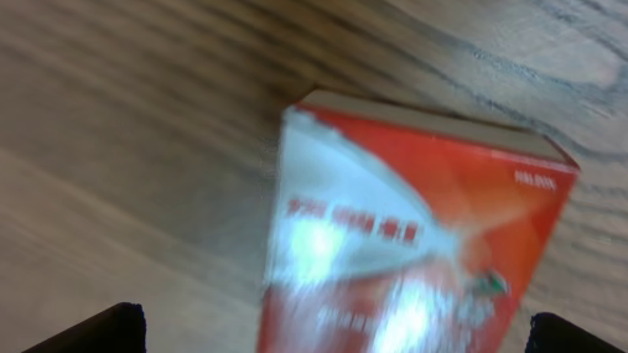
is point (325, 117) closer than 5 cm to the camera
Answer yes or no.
no
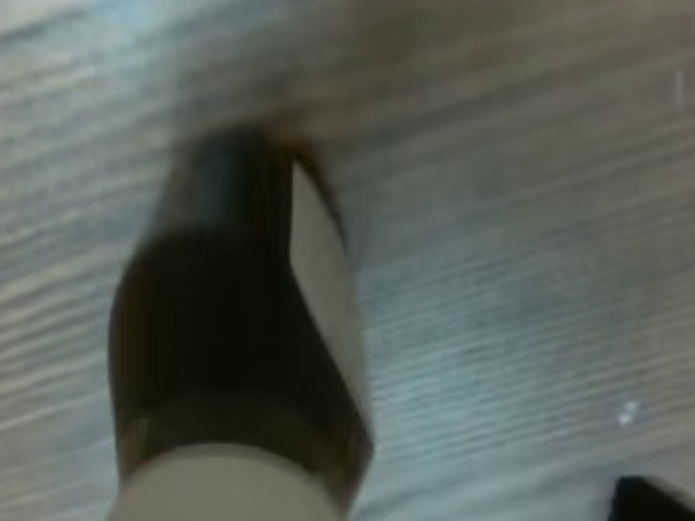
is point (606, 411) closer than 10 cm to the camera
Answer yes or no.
no
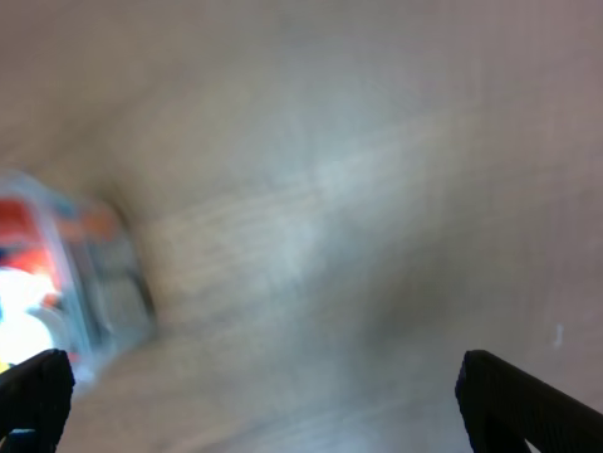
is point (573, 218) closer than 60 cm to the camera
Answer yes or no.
yes
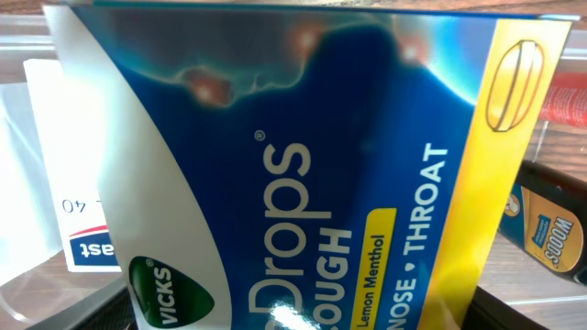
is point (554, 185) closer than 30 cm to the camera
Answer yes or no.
yes
